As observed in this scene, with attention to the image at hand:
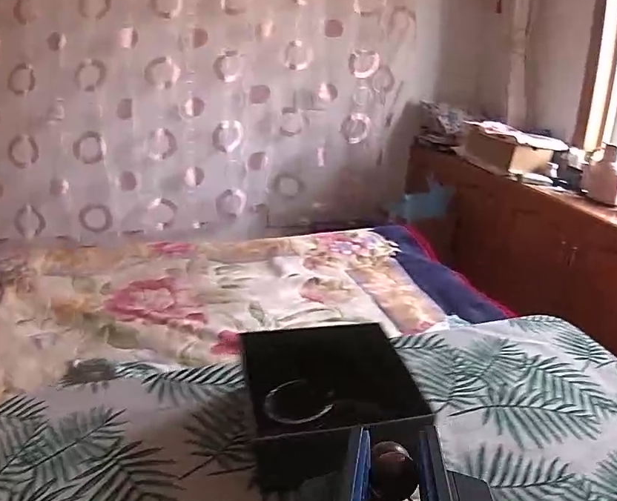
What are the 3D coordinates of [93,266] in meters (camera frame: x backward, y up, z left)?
(-1.299, -0.024, 0.665)

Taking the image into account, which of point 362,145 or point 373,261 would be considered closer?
point 373,261

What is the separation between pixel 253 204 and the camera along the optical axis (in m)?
2.252

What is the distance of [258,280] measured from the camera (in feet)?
4.258

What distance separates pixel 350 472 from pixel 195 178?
2.125 m

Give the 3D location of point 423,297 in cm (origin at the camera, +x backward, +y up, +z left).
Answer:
(-122.4, -12.8, -31.5)

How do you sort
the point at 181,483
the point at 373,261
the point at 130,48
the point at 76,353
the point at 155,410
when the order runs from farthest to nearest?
the point at 130,48 → the point at 373,261 → the point at 76,353 → the point at 155,410 → the point at 181,483

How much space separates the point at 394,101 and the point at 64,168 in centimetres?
164.3

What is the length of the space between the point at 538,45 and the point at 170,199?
1964 millimetres

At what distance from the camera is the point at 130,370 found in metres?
0.778

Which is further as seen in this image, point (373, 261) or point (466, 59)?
point (466, 59)

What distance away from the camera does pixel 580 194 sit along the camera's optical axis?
1639 millimetres

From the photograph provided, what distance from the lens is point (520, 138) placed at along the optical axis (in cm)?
172.8

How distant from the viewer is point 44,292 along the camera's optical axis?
3.659ft

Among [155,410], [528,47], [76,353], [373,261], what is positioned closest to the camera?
[155,410]

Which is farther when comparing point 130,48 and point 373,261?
point 130,48

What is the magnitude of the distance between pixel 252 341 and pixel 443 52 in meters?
2.324

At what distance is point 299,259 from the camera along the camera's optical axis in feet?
4.688

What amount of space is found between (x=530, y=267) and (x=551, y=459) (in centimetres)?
150.0

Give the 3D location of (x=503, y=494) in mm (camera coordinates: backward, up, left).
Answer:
(-281, -181, -142)

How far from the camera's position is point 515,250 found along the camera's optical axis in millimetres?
1724

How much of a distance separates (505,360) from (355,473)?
416 millimetres

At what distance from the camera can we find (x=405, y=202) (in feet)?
6.570
